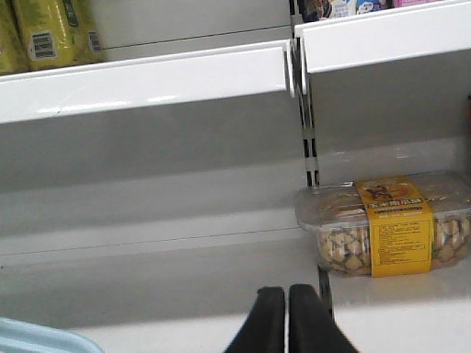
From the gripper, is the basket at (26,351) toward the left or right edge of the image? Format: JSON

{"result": "left"}

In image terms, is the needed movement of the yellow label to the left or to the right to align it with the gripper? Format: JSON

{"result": "left"}

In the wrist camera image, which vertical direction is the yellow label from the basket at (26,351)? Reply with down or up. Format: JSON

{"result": "up"}

